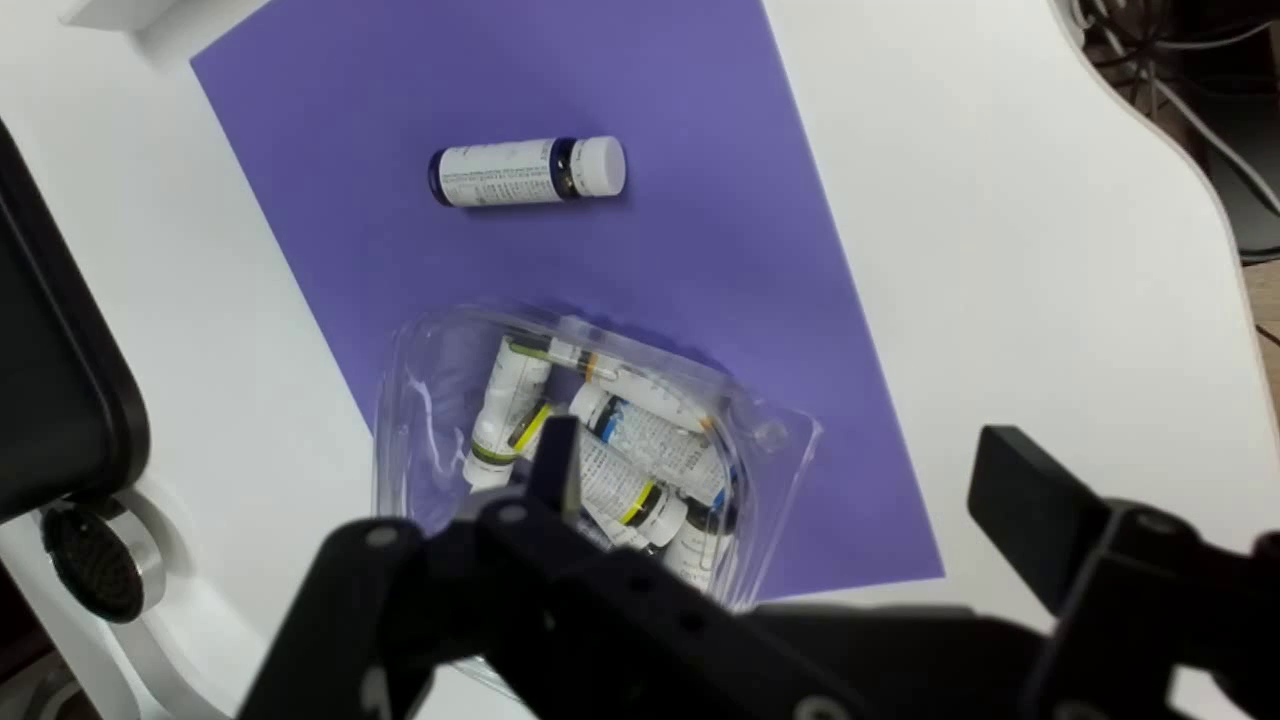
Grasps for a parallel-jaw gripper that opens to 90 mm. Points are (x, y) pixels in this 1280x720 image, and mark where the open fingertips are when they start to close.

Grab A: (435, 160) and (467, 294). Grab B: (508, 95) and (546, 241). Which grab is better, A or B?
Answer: B

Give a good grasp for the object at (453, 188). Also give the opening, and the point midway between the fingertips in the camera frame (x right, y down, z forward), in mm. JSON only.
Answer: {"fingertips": [[527, 110], [544, 225]], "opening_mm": 46, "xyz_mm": [-44, -80, 300]}

